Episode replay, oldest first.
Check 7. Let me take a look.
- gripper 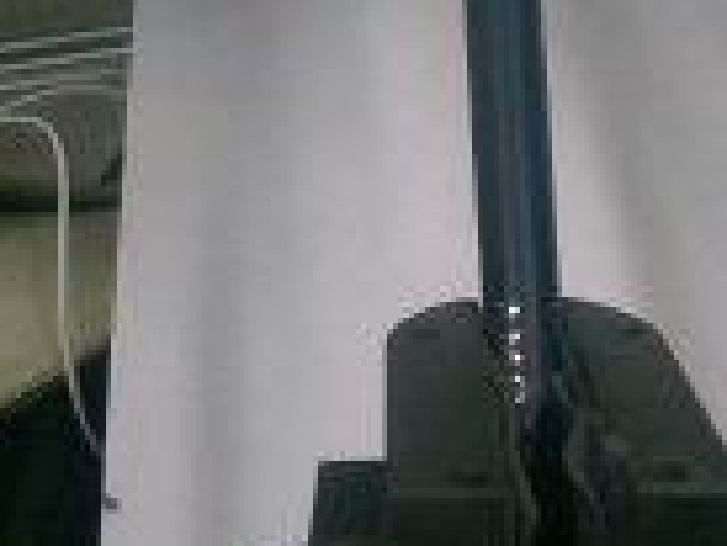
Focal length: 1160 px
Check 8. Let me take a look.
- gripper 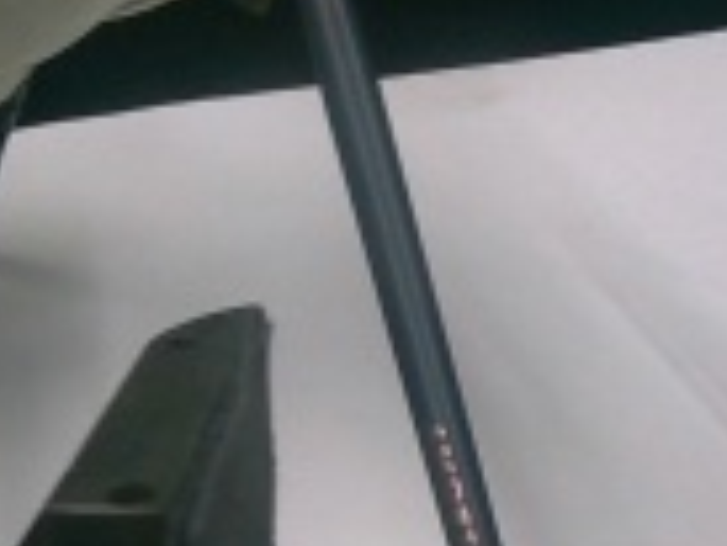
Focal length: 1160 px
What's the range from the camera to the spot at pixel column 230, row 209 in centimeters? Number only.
46.3
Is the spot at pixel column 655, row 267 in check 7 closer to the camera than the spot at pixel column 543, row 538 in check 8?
yes
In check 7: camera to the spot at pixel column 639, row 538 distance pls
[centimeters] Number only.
7.4
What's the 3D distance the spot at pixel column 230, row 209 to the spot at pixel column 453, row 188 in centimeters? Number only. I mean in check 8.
9.0
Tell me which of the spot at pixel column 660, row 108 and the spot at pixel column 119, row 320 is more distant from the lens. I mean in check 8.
spot at pixel column 660, row 108
